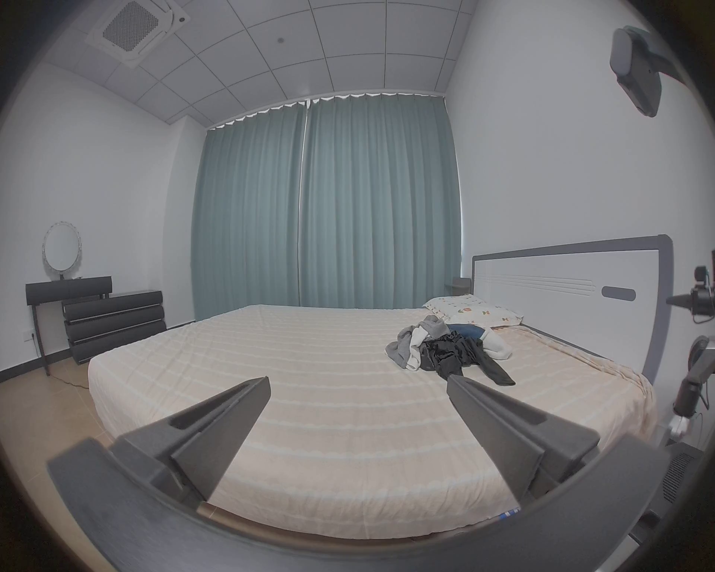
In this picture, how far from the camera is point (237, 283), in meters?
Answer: 2.107
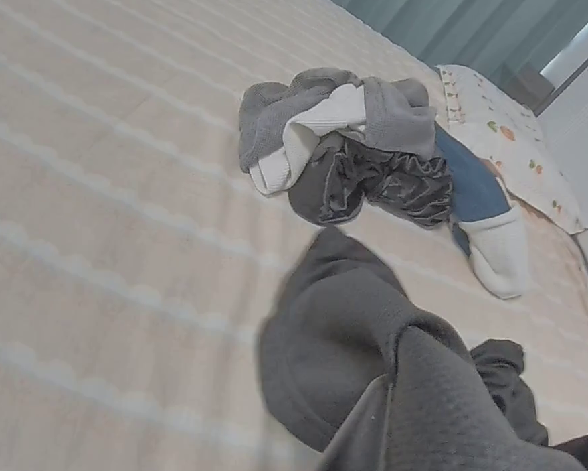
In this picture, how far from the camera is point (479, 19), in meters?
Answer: 1.217
